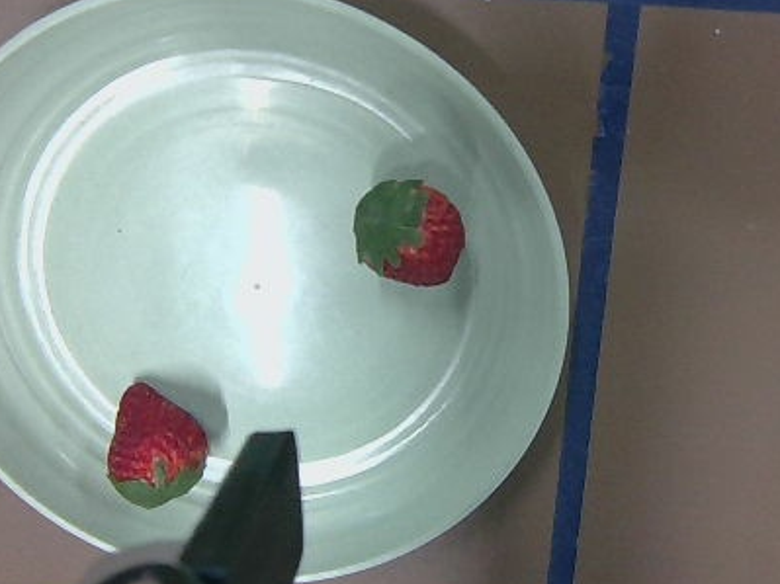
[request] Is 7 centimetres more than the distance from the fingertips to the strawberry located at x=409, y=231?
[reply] No.
